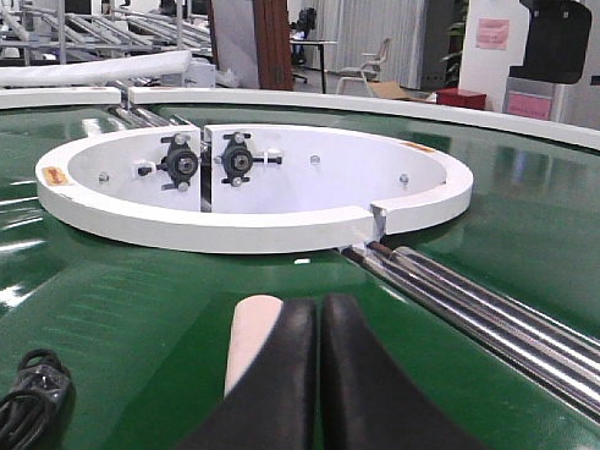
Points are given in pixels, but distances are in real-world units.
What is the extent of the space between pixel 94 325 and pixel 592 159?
1.08 metres

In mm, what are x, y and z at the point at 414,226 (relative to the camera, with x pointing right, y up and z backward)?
(144, -2, -750)

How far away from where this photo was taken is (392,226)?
0.73 meters

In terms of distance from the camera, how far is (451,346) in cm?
51.2

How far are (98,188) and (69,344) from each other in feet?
1.73

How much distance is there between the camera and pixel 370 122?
158.3 centimetres

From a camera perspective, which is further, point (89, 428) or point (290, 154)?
point (290, 154)

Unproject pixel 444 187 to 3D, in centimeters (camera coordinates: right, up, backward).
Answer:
(20.1, 5.2, -83.1)

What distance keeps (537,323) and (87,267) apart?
438 mm

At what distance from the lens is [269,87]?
2.19 meters

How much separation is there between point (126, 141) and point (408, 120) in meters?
0.87

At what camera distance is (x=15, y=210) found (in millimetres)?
763

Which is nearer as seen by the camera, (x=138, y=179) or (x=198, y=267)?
(x=198, y=267)

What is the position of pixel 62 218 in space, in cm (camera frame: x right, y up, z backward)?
(-27.7, 0.9, -71.4)

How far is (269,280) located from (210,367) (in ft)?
0.52

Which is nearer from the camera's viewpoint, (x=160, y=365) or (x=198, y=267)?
(x=160, y=365)

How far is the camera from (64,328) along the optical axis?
1.663ft

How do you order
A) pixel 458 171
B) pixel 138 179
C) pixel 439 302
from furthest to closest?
1. pixel 138 179
2. pixel 458 171
3. pixel 439 302

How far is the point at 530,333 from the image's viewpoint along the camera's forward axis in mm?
540

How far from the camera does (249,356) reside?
15.14 inches

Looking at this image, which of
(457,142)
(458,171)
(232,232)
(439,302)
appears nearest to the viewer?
(439,302)

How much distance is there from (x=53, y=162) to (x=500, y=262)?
1.988 ft

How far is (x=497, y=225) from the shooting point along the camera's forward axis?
81.7 centimetres
